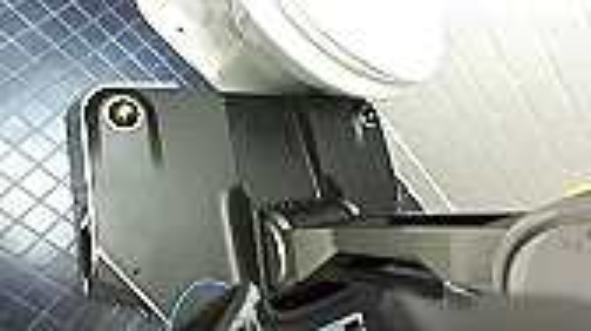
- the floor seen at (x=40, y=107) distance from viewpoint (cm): 66.5
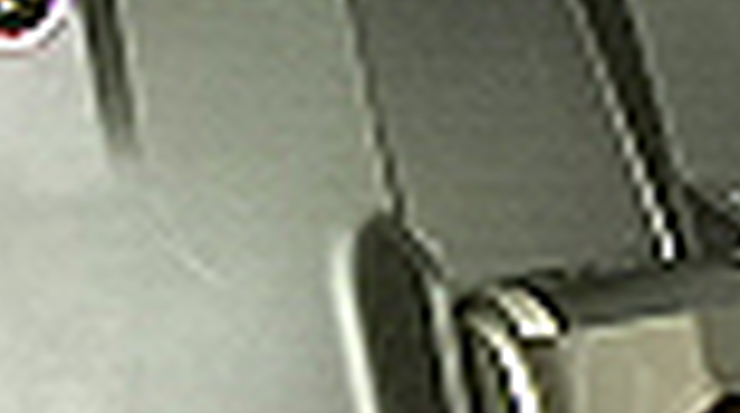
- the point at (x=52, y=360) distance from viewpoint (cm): 39.6
